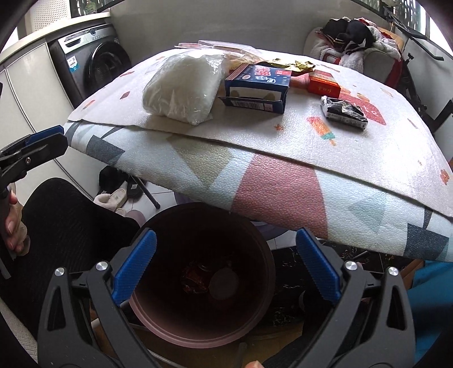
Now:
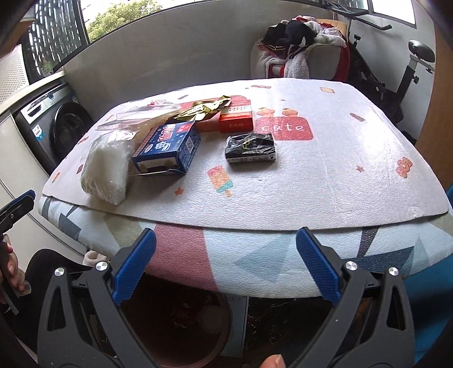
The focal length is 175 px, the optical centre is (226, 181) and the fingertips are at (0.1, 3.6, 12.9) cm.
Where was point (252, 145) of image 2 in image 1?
[349, 109]
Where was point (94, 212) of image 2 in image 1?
[151, 133]
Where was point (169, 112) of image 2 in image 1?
[259, 56]
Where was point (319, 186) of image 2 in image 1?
[398, 162]
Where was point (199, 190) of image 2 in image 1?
[303, 132]
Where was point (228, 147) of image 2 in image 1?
[327, 103]
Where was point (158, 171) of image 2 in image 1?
[256, 101]
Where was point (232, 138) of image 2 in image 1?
[328, 98]
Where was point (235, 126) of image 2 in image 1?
[323, 90]
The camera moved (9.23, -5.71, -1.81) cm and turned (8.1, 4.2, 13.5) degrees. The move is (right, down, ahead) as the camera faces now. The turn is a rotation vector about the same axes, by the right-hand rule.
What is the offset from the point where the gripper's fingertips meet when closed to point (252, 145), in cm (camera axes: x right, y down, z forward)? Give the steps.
Match in image 1: (349, 109)
Lens distortion: too large to triangulate
Depth ≈ 21.9 cm
Right of the camera = (x - centre x) · depth / focal length = (252 - 226) · 21.9 / 175 = 3.3 cm
Down from the camera = (y - centre y) · depth / focal length = (145 - 181) · 21.9 / 175 = -4.5 cm
From the fingertips = (right, down, depth) - fingertips = (3.3, -4.5, 21.9) - (0.1, 3.6, 12.9) = (3.2, -8.1, 9.0) cm
Between the fingers? no
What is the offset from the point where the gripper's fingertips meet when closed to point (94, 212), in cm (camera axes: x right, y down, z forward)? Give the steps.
Match in image 1: (151, 133)
Lens distortion: too large to triangulate
Depth ≈ 21.8 cm
Right of the camera ≈ -21.3 cm
Down from the camera ≈ 5.0 cm
From the fingertips = (right, down, depth) - fingertips = (-21.3, 5.0, 21.8) - (0.1, 3.6, 12.9) = (-21.4, 1.4, 8.9) cm
Between the fingers? no
